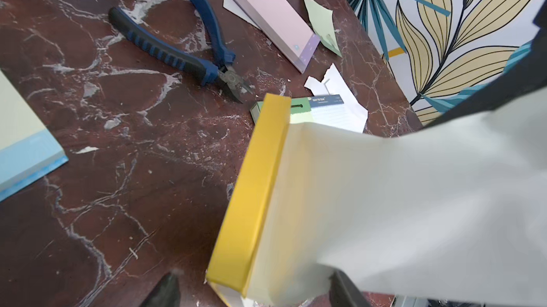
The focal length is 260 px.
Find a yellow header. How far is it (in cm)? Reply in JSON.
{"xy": [232, 260], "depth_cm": 9.9}
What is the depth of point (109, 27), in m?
0.25
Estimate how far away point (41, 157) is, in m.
0.17
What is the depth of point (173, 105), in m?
0.25
